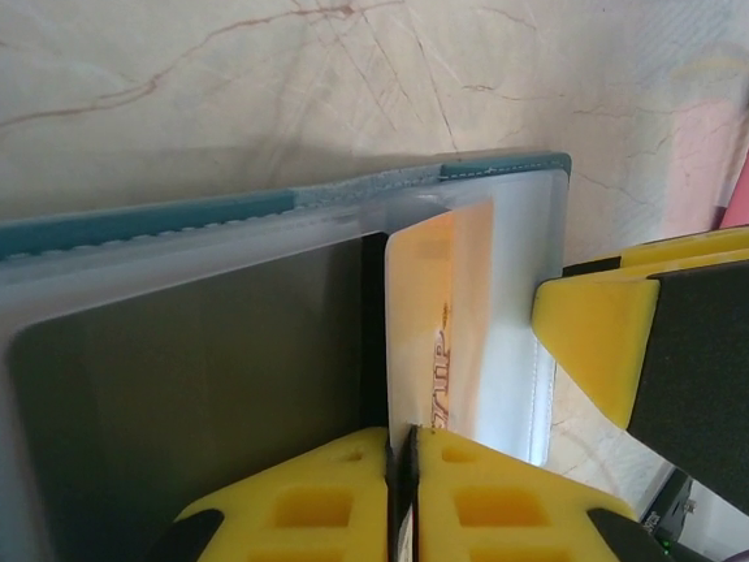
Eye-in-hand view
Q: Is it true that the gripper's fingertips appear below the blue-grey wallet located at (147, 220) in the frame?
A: Yes.
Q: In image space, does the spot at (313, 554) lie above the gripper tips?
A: No.
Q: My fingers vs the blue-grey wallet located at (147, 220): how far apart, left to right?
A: 0.035 m to the left, roughly.
